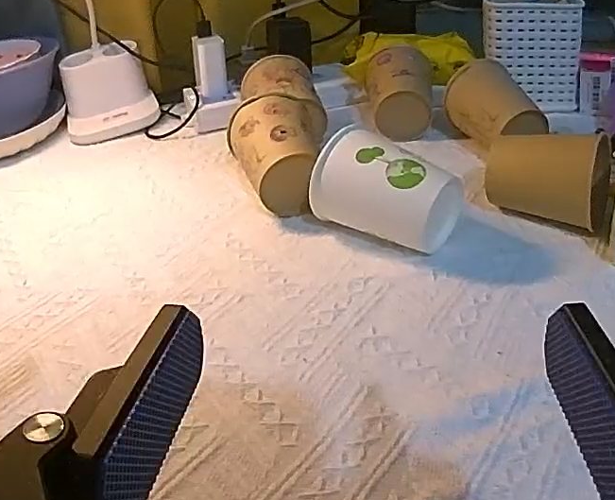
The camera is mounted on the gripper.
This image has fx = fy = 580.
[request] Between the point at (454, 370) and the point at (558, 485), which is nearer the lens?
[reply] The point at (558, 485), it seems.
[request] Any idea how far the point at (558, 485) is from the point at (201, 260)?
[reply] About 10.5 inches, straight-line.
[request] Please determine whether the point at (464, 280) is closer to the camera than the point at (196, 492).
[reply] No.
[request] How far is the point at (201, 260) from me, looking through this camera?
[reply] Roughly 15.6 inches.
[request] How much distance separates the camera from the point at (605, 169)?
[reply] The point at (605, 169) sits about 13.6 inches away.
